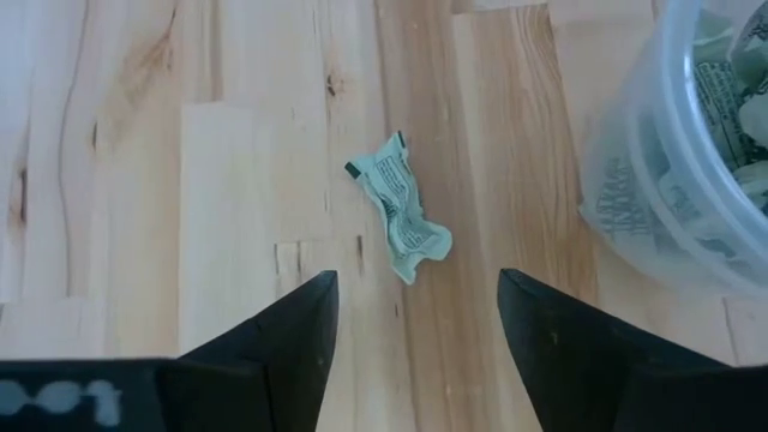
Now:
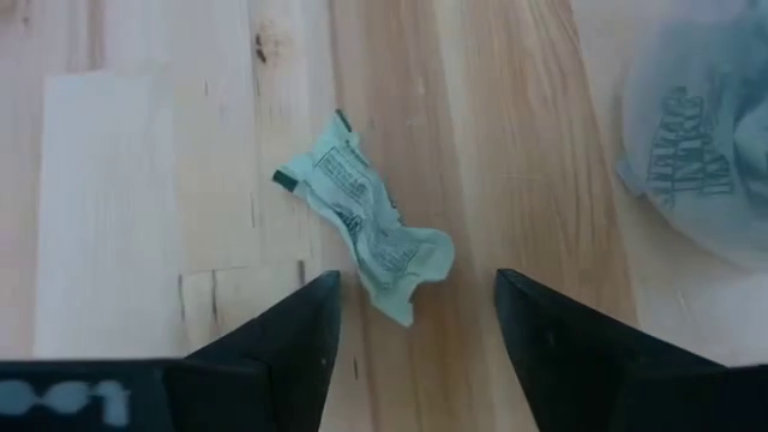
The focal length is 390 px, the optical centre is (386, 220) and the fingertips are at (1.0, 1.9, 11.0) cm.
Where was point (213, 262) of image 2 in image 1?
[298, 235]
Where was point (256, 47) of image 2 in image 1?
[327, 85]
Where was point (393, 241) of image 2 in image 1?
[414, 228]
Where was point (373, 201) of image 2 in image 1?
[408, 198]
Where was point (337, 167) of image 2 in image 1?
[389, 170]
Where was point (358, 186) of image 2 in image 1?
[399, 186]
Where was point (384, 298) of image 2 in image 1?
[398, 264]
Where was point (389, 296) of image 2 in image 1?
[401, 263]
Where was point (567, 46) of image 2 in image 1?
[552, 83]
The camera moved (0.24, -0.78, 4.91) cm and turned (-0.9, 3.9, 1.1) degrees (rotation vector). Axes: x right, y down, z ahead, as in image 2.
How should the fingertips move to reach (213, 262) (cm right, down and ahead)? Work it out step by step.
Same point in image 1: (298, 235)
Lens distortion: small
With the camera's turn undone = (298, 235) rotated by (0.9, -3.9, -1.1) degrees = (270, 231)
Disparity in x = 270 − 213 = 57 px
Pixels from centre = 270 − 386 = -116 px
Depth = (focal length × move right − pixels from centre × move ahead) ÷ disparity = (390 × 0.24 − (-116) × 4.91) ÷ 57 = (93.6 − (-569.56)) ÷ 57 = 663.16 ÷ 57 = 11.6 cm
Right of the camera = (x − centre x) × depth ÷ focal length = (213 − 386) × 11.6 ÷ 390 = -5.1 cm
Down from the camera = (y − centre y) × depth ÷ focal length = (262 − 220) × 11.6 ÷ 390 = 1.2 cm
From the fingertips = (right, down, depth) − fingertips = (-5.1, 1.2, 11.6) − (1.0, 1.9, 11.0) = (-6.1, -0.7, 0.6) cm
Would the fingertips close on that exact spot? no
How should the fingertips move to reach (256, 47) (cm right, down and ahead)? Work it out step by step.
Same point in image 1: (327, 85)
Lens distortion: small
With the camera's turn undone = (327, 85) rotated by (0.9, -3.9, -1.1) degrees = (296, 78)
Disparity in x = 296 − 256 = 40 px
Pixels from centre = 296 − 386 = -90 px
Depth = (focal length × move right − pixels from centre × move ahead) ÷ disparity = (390 × 0.24 − (-90) × 4.91) ÷ 40 = (93.6 − (-441.9)) ÷ 40 = 535.5 ÷ 40 = 13.4 cm
Right of the camera = (x − centre x) × depth ÷ focal length = (256 − 386) × 13.4 ÷ 390 = -4.5 cm
Down from the camera = (y − centre y) × depth ÷ focal length = (47 − 220) × 13.4 ÷ 390 = -5.9 cm
From the fingertips = (right, down, depth) − fingertips = (-4.5, -5.9, 13.4) − (1.0, 1.9, 11.0) = (-5.5, -7.8, 2.4) cm
Would the fingertips close on that exact spot? no
